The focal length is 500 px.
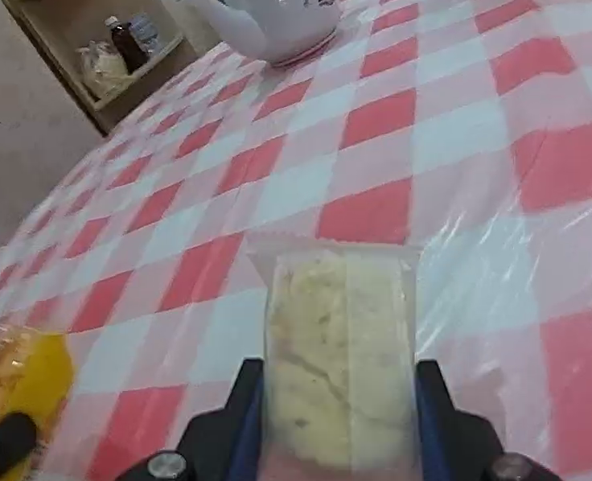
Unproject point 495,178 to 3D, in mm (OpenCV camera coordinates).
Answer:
(93, -29, 217)

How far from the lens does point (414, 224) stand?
22.5 centimetres

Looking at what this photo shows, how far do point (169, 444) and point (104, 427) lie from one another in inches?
2.39

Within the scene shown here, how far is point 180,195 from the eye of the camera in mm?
420

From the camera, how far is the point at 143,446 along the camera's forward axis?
0.217 metres

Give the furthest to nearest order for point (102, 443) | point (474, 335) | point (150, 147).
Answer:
point (150, 147)
point (102, 443)
point (474, 335)

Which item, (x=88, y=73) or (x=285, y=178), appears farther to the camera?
(x=88, y=73)

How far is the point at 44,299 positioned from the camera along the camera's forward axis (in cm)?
43.4

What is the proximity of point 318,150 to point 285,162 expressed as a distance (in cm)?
2.9

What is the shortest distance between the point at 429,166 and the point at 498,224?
70 mm

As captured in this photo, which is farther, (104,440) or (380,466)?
(104,440)

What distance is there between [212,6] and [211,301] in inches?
13.19

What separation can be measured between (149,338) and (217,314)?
0.054 metres

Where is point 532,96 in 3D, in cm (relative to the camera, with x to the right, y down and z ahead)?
(13.1, -8.2, 24.7)

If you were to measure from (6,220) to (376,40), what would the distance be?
39.37 inches

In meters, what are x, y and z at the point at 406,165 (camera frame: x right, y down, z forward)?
(0.061, -0.042, 0.266)

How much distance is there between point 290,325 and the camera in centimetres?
12.5

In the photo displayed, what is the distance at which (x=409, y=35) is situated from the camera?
1.385 ft

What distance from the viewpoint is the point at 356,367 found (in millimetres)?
117

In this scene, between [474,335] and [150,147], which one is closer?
[474,335]

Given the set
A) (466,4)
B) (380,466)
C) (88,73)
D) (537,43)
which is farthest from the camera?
(88,73)

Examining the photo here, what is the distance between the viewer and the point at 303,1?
472 millimetres

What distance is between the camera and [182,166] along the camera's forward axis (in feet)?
1.547
